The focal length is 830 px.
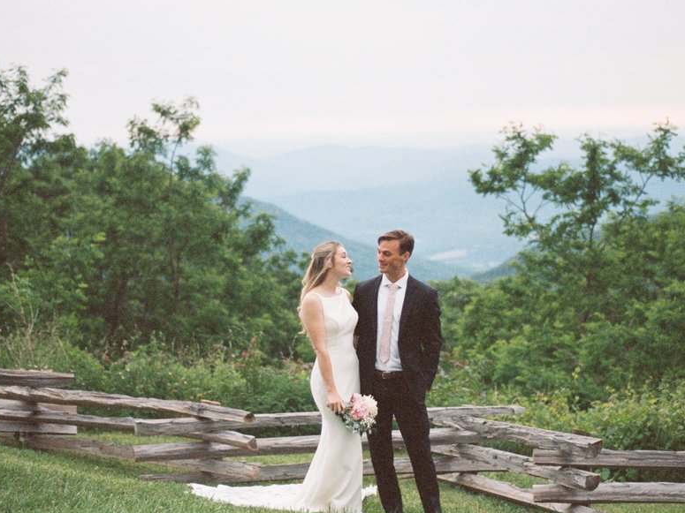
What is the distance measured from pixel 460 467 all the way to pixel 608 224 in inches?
649

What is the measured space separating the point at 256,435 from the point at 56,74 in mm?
15725

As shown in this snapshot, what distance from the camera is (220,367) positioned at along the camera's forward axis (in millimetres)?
13817

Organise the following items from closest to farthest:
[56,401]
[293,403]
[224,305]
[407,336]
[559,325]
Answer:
[407,336] < [56,401] < [293,403] < [559,325] < [224,305]

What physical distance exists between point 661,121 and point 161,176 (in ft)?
51.3

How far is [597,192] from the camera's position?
959 inches

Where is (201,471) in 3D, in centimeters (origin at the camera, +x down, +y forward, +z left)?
(247, 959, 162)

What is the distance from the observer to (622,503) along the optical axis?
9.63 m

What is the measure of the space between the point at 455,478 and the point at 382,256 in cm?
412

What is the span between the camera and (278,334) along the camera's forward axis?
32415 millimetres

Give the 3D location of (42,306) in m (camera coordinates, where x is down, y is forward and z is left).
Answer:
(1.12, 18.58, 6.65)

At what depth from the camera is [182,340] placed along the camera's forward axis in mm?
26449

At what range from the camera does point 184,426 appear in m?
9.14

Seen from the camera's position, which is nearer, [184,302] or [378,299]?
[378,299]

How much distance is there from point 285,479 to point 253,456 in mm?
1724

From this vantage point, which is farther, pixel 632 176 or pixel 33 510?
pixel 632 176

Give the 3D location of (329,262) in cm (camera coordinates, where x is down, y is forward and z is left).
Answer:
(5, 739, 12)

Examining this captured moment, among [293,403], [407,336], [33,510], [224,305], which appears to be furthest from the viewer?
[224,305]

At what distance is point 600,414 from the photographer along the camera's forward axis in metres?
11.2

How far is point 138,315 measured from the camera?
28507 millimetres

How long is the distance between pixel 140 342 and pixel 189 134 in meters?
7.31

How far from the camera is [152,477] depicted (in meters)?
9.29

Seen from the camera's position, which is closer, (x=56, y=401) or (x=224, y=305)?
(x=56, y=401)
